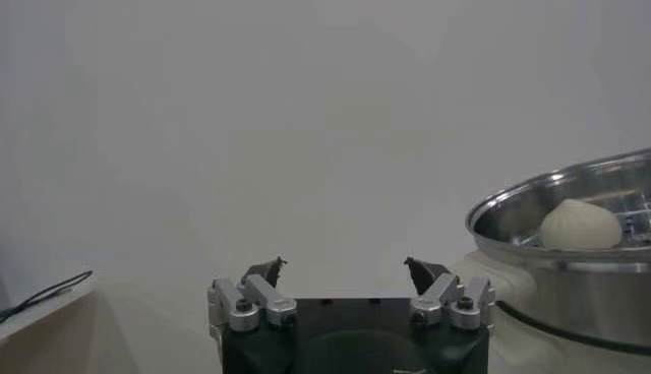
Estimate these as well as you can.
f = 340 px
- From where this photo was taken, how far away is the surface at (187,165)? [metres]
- about 0.622 metres
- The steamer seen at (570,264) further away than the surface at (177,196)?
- no
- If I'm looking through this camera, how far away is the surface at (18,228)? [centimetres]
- about 65.1 centimetres
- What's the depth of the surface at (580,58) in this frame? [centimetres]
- about 59.4 centimetres
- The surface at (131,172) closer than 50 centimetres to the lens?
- no
